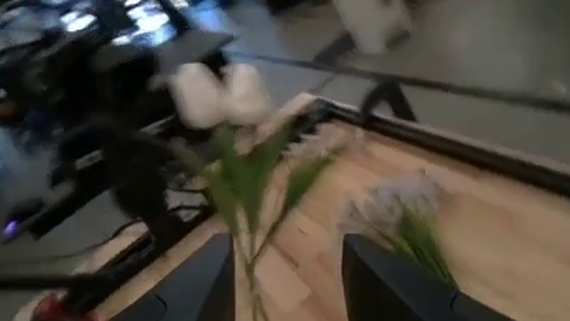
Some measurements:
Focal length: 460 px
| estimated depth of the spot at (485,60) | 2.4 m |
| estimated depth of the spot at (451,184) | 0.6 m |
| estimated depth of the spot at (562,289) | 0.4 m |
| estimated depth of the spot at (495,119) | 2.0 m |
| estimated depth of the spot at (372,14) | 2.9 m |
